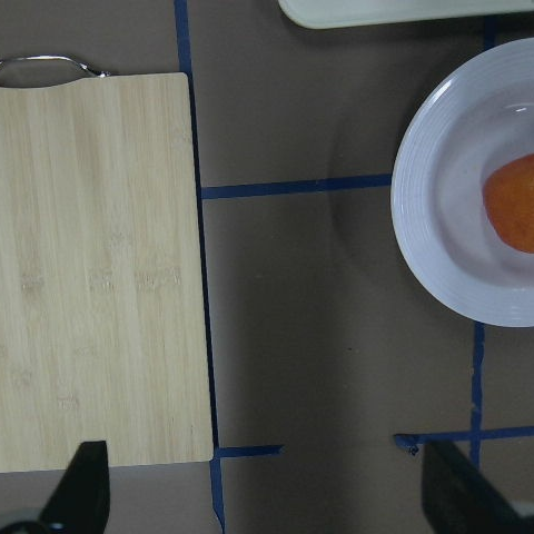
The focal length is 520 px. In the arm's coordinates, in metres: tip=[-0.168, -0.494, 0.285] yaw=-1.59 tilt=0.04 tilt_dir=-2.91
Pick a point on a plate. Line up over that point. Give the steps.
Plate: pixel (503, 108)
Spot straight below the gripper: (234, 284)
Offset right in the picture ~ 0.213 m
Offset up in the picture ~ 0.141 m
Picture right, in the arm's axes = (cos(yaw), sin(yaw)) = (cos(-1.59), sin(-1.59)) = (-0.019, -1.000)
Picture up, in the arm's axes = (-sin(yaw), cos(yaw)) = (1.000, -0.019)
Move = offset right * picture right + offset up * picture up = 0.213 * (-0.019, -1.000) + 0.141 * (1.000, -0.019) = (0.137, -0.216) m
New position = tip + move = (-0.168, -0.494) + (0.137, -0.216) = (-0.031, -0.710) m
Distance to move = sqrt(0.137**2 + (-0.216)**2) = 0.256 m
Lined up before the move (within 0.02 m)? 0.256 >= 0.02, so no
